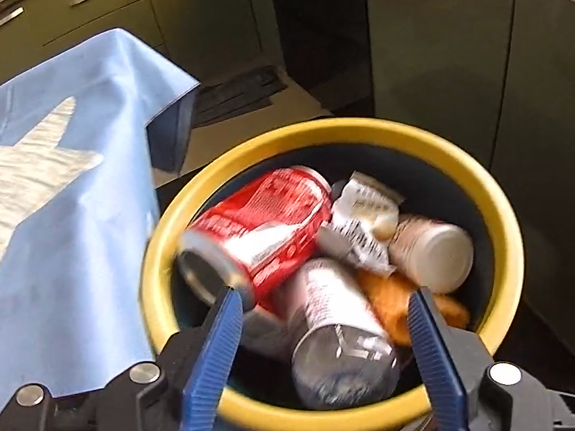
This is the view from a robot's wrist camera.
Does the part of the cloth at [32, 196] lie within pixel columns width / 2 to width? Return JSON.
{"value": "no"}
Which half of the picture (right or left) would you mask so that the part of the cloth at [32, 196] stays visible? Return JSON.
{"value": "right"}
